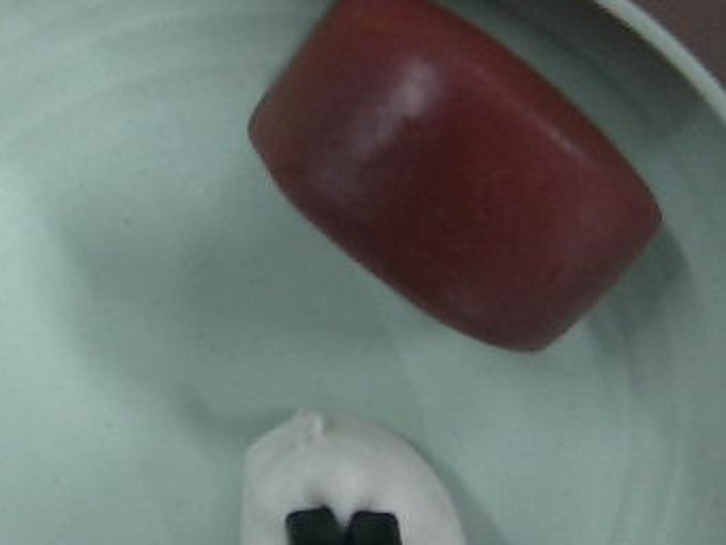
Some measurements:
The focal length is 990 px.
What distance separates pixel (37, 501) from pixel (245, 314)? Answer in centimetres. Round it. 5 centimetres.
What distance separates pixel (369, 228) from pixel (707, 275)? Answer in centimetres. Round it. 7 centimetres.
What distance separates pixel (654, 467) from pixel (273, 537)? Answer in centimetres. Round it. 7 centimetres.
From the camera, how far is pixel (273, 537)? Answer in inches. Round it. 7 inches.
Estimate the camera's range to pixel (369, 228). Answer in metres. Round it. 0.14 metres.
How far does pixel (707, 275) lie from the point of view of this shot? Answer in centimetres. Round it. 17 centimetres.
